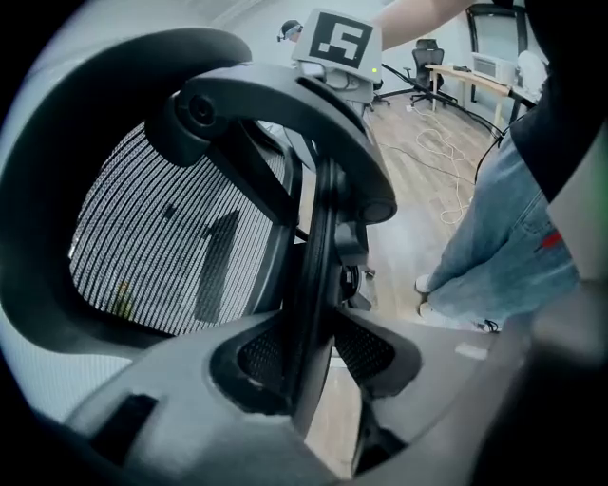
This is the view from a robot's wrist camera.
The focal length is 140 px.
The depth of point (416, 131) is 129.3 cm.
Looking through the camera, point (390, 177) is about 122.4 cm away.
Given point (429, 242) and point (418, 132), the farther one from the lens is point (418, 132).
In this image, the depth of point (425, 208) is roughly 95.9 cm.
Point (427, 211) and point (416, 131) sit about 130.4 cm from each other.
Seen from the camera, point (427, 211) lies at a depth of 93.9 cm.
